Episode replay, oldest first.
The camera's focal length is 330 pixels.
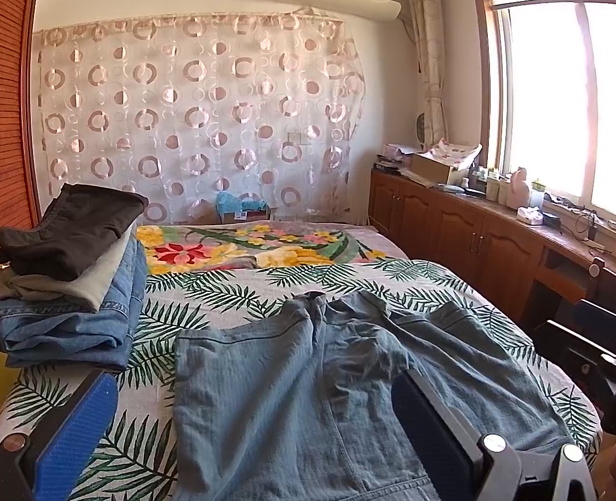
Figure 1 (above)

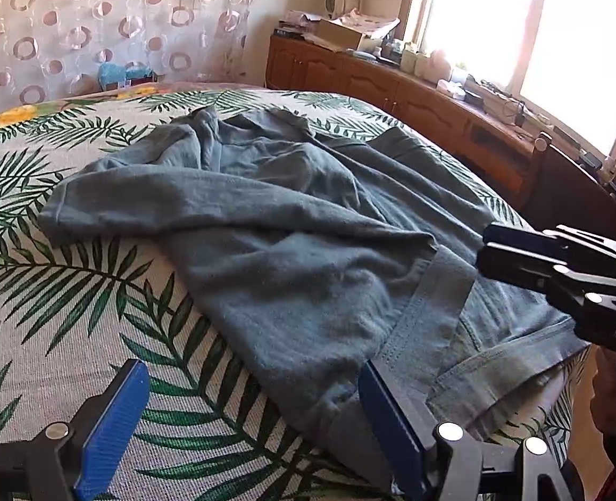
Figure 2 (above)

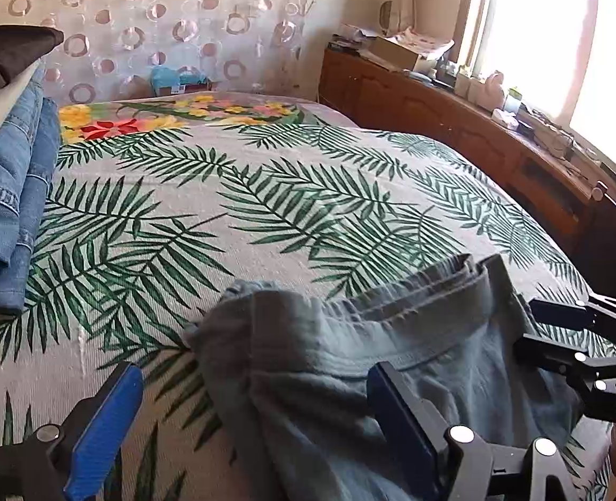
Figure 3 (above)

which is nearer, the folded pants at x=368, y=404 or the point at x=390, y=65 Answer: the folded pants at x=368, y=404
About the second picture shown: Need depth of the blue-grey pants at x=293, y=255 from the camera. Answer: 15 centimetres
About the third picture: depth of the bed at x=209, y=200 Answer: 22 centimetres
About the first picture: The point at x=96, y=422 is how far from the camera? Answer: 7 centimetres
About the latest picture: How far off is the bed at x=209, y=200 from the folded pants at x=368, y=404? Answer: 18 centimetres
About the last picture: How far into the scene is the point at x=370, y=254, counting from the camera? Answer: 22 centimetres
